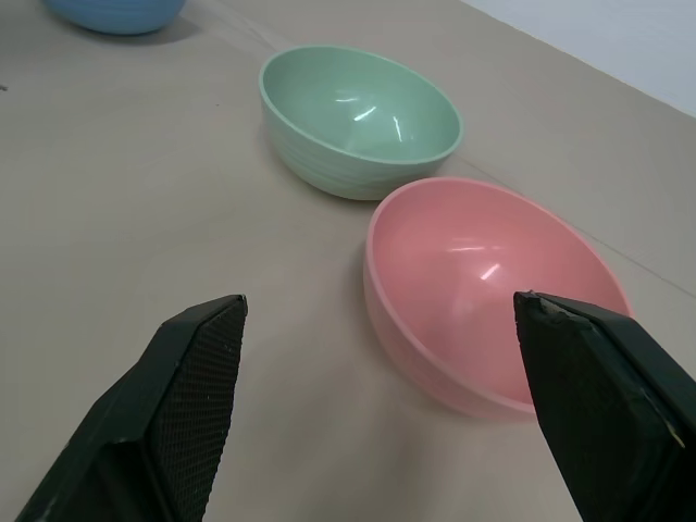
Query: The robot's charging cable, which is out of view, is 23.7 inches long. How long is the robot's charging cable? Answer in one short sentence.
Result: The charging cable is 23.7 inches long.
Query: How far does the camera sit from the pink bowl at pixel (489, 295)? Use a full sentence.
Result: From the look of it, the pink bowl at pixel (489, 295) is 24.2 cm from the camera.
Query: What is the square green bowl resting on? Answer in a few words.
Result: The green bowl is round, on a beige surface.
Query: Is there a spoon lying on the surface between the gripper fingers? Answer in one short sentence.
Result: No, there is no spoon there.
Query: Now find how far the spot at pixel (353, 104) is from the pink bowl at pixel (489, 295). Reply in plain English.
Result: Straight-line distance, the pink bowl at pixel (489, 295) to the spot at pixel (353, 104): 16.5 cm.
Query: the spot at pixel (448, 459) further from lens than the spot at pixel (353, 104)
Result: Nope
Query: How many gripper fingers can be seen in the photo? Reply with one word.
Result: Two
